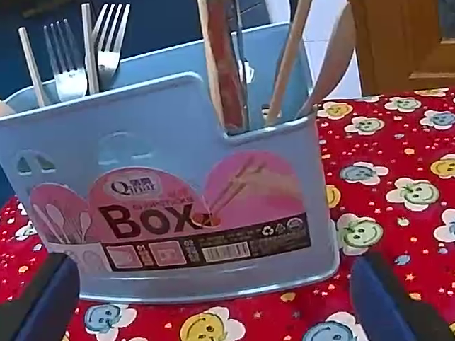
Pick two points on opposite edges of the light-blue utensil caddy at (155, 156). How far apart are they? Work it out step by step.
True size: about 15.7 cm
Opposite edges: (132, 57), (190, 301)
Apparent size = sqrt((190 - 132)^2 + (301 - 57)^2) = 251 px
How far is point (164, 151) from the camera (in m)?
0.21
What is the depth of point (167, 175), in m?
0.21
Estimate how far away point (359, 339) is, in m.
0.20
